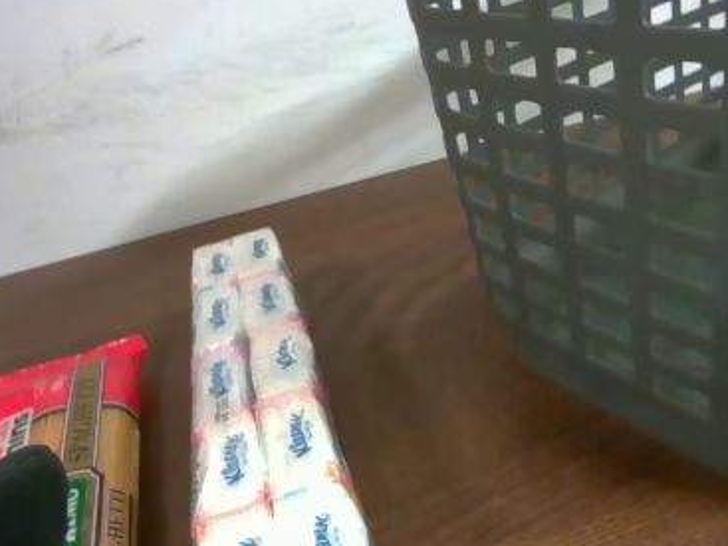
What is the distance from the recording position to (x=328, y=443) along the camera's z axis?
0.825 feet

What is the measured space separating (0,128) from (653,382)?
1.776ft

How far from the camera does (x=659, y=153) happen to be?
0.683 feet

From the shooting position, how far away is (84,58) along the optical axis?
0.547 meters

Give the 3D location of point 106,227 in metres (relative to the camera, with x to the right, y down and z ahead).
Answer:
(-0.235, -0.043, 0.617)

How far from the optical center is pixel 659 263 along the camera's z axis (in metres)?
0.236

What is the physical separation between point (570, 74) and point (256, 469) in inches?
7.26

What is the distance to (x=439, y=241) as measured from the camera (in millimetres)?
511

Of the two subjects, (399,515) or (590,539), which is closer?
(590,539)

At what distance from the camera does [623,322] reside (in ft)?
0.901

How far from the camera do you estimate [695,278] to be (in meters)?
0.225

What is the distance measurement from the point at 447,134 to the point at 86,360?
0.269 metres

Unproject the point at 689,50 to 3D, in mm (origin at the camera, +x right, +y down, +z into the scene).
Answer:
(92, -63, 172)

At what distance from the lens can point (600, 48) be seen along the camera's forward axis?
19.7 cm

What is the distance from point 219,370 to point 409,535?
0.115 metres

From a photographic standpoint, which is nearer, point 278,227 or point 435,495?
point 435,495

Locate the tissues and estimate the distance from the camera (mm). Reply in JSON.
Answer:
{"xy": [278, 441], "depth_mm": 257}
